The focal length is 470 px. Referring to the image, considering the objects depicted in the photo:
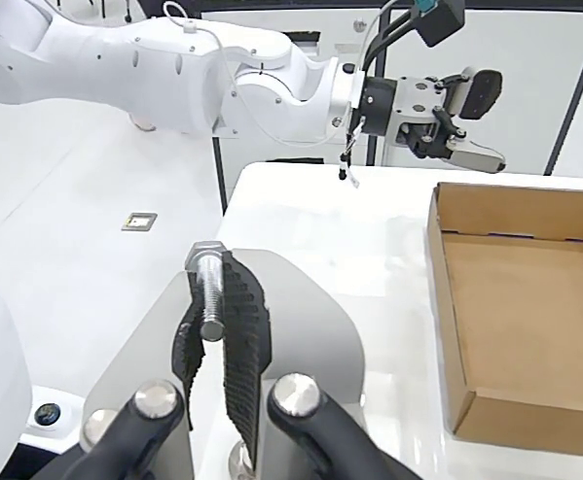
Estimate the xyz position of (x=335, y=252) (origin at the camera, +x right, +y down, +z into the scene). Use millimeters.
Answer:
(48, 18, 618)

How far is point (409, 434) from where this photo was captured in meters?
0.416

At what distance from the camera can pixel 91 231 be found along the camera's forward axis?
1824mm

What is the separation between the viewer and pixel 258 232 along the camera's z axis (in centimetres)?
64.8

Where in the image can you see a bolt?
(205, 293)

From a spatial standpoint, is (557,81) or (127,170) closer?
(557,81)

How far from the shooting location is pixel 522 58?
2.941 feet

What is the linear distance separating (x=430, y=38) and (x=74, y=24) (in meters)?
0.365

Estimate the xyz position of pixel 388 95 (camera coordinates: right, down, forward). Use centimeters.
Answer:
(8.9, -14.1, 48.1)

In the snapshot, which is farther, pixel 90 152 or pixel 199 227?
pixel 90 152

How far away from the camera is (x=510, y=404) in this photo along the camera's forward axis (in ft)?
1.214

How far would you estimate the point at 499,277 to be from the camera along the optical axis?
1.879 ft

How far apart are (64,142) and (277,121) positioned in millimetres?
2302

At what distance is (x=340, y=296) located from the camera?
55.3 centimetres

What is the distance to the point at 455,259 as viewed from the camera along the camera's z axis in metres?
0.598

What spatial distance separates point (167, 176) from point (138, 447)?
2174 mm

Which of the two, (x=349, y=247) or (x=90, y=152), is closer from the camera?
(x=349, y=247)

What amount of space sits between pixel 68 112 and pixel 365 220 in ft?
8.505
